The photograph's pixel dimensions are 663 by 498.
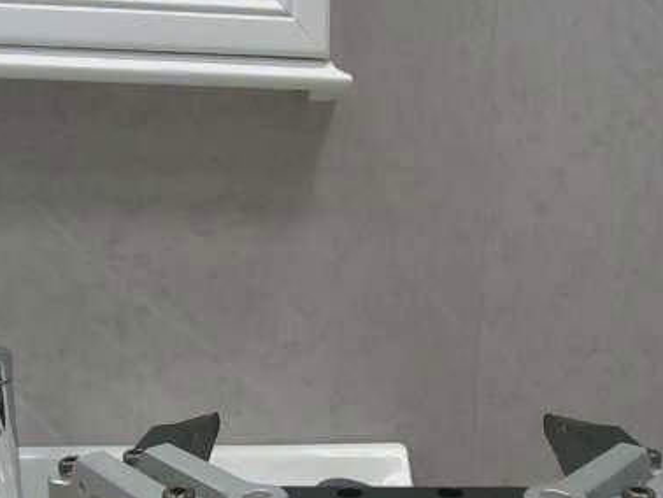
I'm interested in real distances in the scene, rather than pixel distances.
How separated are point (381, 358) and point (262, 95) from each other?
30.1cm

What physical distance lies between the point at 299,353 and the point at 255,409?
0.252 feet

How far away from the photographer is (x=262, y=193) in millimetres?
697

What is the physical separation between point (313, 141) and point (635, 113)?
347 millimetres

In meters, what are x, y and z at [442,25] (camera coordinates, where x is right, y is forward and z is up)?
(0.113, 0.694, 0.226)

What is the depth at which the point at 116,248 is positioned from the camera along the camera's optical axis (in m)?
0.691

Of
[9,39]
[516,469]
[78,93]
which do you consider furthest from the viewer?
[516,469]

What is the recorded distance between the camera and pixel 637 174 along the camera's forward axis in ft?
2.403

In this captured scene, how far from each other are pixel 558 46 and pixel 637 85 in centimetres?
9.8

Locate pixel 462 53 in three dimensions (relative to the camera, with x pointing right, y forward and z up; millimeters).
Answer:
(134, 699, 200)

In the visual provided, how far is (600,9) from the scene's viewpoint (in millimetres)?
707

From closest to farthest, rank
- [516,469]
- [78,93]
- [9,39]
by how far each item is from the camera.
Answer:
[9,39], [78,93], [516,469]

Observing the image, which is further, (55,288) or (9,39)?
(55,288)

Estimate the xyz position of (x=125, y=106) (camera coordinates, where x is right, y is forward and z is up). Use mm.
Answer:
(-201, 675, 139)

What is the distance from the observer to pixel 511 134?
71.4cm

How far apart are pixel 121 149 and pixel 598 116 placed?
0.494 m

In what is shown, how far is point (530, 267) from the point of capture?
2.410ft

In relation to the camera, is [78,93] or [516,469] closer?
[78,93]

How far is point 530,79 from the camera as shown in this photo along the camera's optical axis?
2.327 feet

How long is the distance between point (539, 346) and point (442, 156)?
23.6cm

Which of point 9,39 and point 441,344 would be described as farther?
point 441,344

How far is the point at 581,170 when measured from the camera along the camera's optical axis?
726 millimetres

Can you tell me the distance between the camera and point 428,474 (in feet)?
2.485
